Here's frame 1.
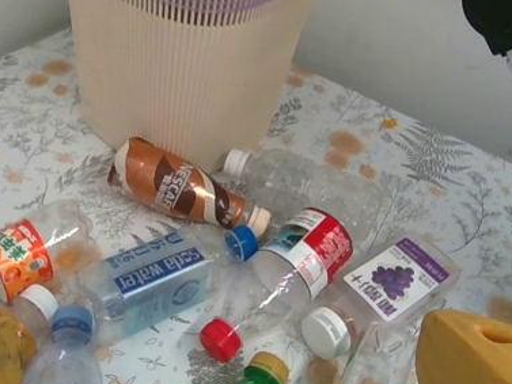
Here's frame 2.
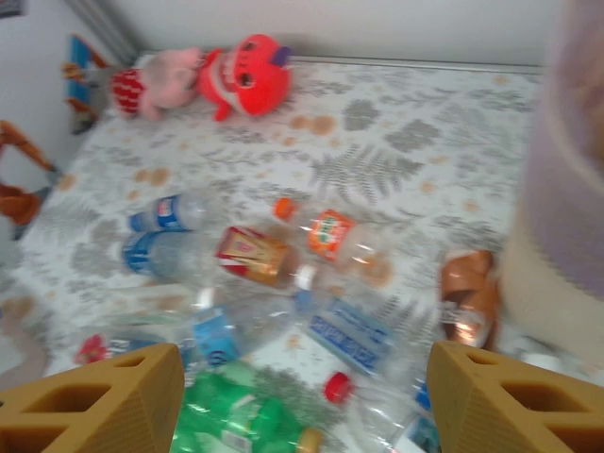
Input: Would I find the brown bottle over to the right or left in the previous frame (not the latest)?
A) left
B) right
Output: A
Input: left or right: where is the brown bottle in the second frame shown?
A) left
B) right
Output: B
